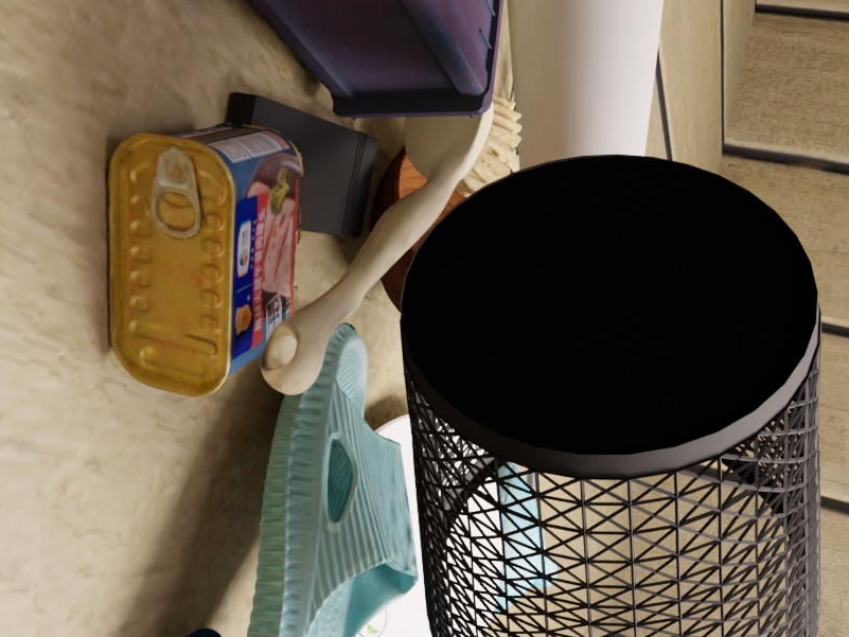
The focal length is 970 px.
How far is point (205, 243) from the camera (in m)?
0.36
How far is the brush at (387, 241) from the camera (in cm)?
46.5
